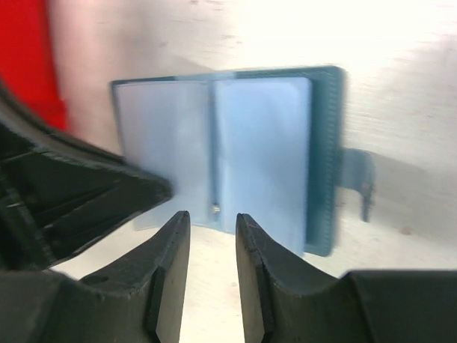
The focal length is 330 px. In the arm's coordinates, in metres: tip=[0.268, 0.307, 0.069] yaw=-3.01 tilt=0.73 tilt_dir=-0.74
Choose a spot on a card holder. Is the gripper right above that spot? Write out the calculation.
Card holder: pixel (232, 132)
Spot straight below the gripper: (258, 183)
Gap right in the picture ≈ -0.018 m
Gap up in the picture ≈ 0.029 m
Picture right, in the arm's axes = (cos(yaw), sin(yaw)) = (cos(-3.01), sin(-3.01)) = (-0.991, -0.131)
Picture up, in the arm's axes = (-sin(yaw), cos(yaw)) = (0.131, -0.991)
Move = gap right × picture right + gap up × picture up = -0.018 × (-0.991, -0.131) + 0.029 × (0.131, -0.991) = (0.022, -0.026) m
Target = tip + move = (0.268, 0.307) + (0.022, -0.026) = (0.290, 0.281) m
Length of the move = √(0.022² + (-0.026)²) = 0.034 m
Lined up (within 0.02 m)? 0.034 ≥ 0.02, so no
